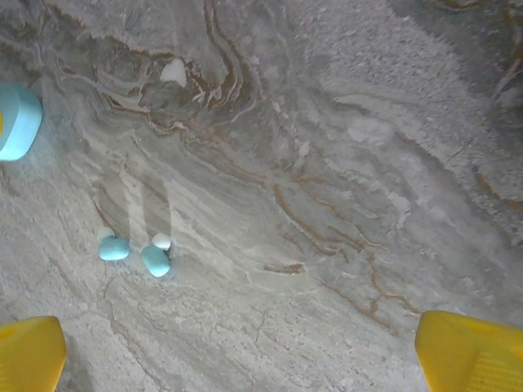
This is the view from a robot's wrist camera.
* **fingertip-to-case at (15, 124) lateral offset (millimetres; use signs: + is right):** -163
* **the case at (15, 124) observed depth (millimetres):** 260
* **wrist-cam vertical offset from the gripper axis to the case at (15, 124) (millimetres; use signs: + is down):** -9
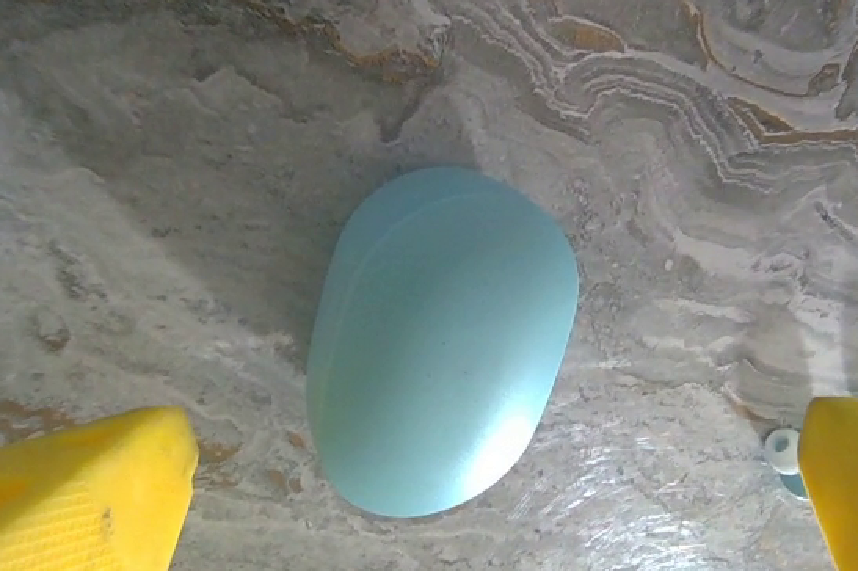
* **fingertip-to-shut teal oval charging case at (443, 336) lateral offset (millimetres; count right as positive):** -8
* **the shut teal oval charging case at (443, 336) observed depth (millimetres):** 95
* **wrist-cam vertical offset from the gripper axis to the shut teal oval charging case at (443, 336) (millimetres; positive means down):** -13
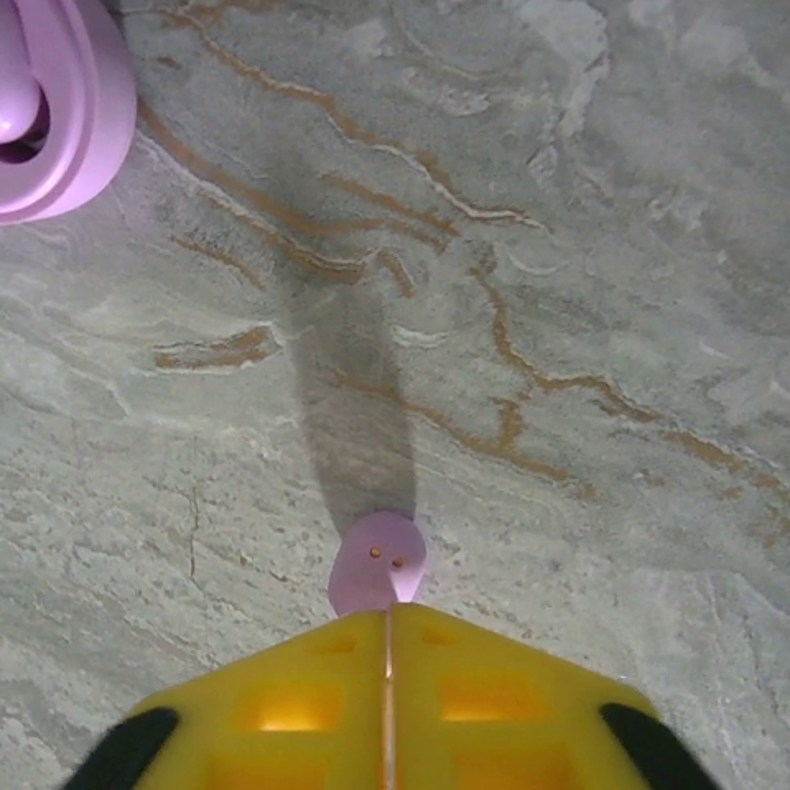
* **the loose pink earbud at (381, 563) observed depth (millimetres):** 112
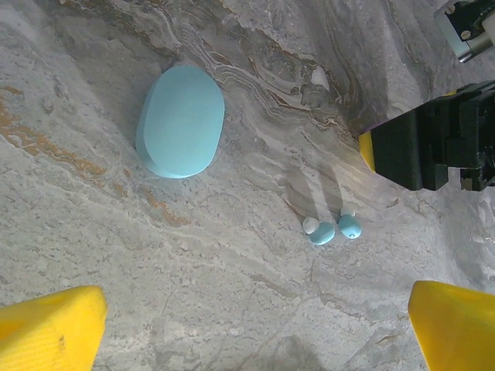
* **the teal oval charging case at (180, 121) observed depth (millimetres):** 152
